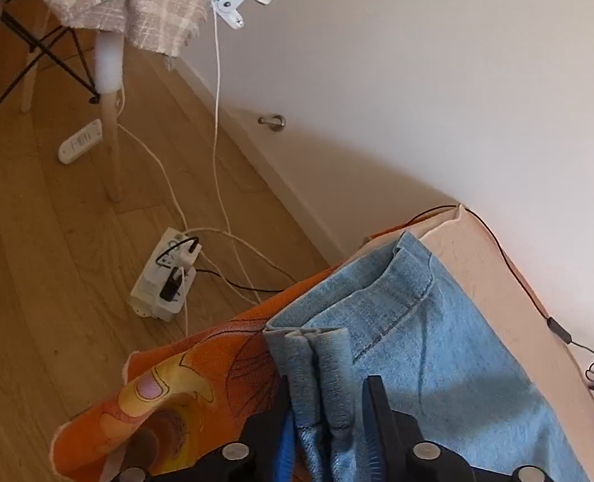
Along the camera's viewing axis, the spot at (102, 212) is 21 inches out.
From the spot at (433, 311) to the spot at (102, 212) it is 21 inches.
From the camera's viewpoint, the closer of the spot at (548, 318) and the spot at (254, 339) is the spot at (254, 339).
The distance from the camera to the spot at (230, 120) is 36 inches.
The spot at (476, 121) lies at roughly 22 inches from the camera.
